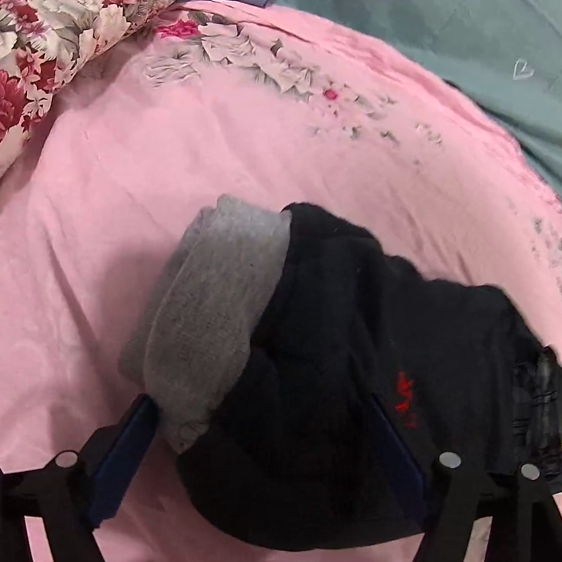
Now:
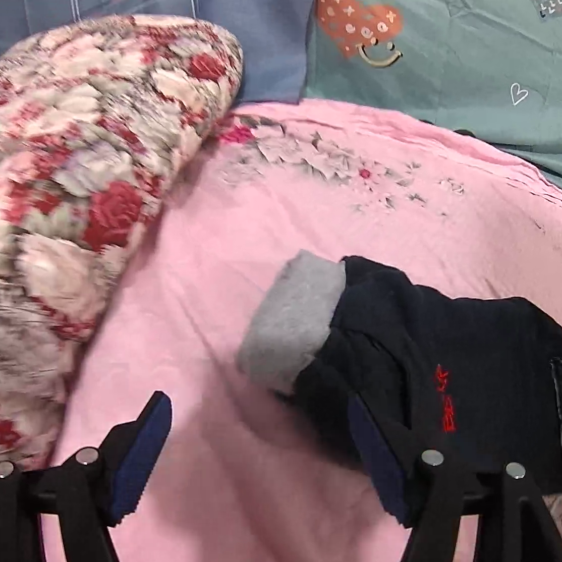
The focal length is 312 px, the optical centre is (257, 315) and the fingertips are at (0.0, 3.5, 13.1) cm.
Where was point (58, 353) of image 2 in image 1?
out of view
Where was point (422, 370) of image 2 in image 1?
[383, 374]
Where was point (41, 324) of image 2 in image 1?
out of view
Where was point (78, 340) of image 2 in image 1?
out of view
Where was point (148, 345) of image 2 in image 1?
[8, 307]
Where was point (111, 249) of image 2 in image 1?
out of view
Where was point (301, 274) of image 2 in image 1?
[234, 227]
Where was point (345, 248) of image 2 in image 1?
[292, 179]
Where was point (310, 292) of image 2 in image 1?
[244, 254]
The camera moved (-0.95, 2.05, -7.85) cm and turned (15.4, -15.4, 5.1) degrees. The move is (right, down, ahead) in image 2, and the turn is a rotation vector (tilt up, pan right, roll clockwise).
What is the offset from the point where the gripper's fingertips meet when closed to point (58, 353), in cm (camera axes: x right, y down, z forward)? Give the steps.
Same point in image 1: out of view, so can't triangulate
Depth by eye ≈ 18.0 cm
Right of the camera ≈ -13.6 cm
Down from the camera ≈ 2.6 cm
Offset = (right, down, depth) - fingertips = (-13.6, 2.6, 18.0) - (0.0, 3.5, 13.1) = (-13.6, -0.9, 4.9) cm
Would the fingertips close on that exact spot? no
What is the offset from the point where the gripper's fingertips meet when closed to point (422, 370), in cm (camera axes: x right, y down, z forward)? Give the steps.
Same point in image 1: (383, 374)
Lens distortion: too large to triangulate
Depth by eye ≈ 18.0 cm
Right of the camera ≈ 10.7 cm
Down from the camera ≈ 3.6 cm
Offset = (right, down, depth) - fingertips = (10.7, 3.6, 18.0) - (0.0, 3.5, 13.1) = (10.7, 0.1, 4.9) cm
Would the fingertips close on that exact spot? no
